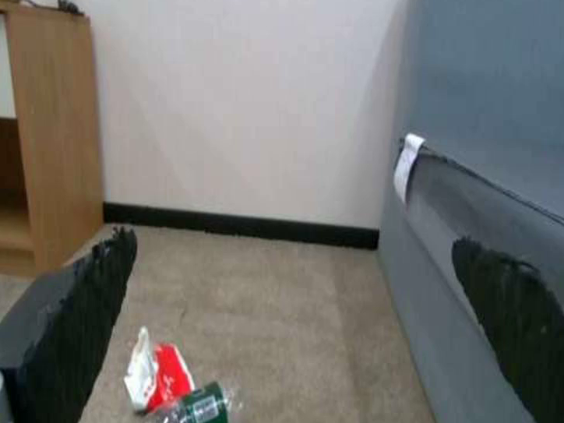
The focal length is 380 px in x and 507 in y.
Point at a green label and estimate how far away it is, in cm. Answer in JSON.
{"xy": [204, 405], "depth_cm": 51.7}
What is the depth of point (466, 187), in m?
0.508
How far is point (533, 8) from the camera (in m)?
0.775
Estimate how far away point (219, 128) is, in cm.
108.2
